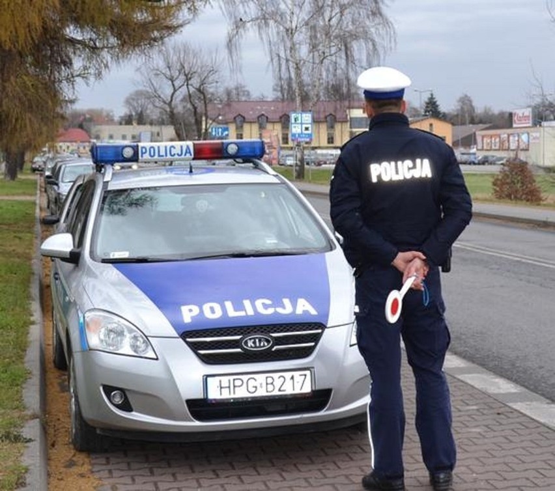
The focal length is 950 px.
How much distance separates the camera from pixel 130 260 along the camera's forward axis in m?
5.77

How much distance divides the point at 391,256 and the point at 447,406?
2.72ft

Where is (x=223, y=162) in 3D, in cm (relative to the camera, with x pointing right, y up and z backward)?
(-43, 66, -757)

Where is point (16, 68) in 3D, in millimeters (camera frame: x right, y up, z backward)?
(-3545, 2403, -12859)

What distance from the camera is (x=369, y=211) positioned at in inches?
172

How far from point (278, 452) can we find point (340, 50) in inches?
1848

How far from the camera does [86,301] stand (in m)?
5.29

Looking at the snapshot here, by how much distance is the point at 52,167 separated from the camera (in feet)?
109

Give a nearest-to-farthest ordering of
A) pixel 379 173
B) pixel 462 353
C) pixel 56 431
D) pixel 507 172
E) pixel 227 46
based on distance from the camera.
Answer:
1. pixel 379 173
2. pixel 56 431
3. pixel 462 353
4. pixel 507 172
5. pixel 227 46

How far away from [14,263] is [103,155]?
6.81m

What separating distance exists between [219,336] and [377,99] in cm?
145

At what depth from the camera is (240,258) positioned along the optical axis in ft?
18.8

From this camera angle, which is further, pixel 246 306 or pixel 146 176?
pixel 146 176

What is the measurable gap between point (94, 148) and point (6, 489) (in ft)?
11.1

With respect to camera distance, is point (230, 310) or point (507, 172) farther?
point (507, 172)

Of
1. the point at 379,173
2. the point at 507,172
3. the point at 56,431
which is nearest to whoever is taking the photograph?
the point at 379,173

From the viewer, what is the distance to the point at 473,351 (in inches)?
324

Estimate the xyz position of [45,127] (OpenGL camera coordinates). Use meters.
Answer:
(-3.70, 1.88, -15.13)

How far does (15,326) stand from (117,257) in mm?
2807

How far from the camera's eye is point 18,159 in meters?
26.9

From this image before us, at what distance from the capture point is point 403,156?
14.1ft

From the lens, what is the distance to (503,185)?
32.7 m
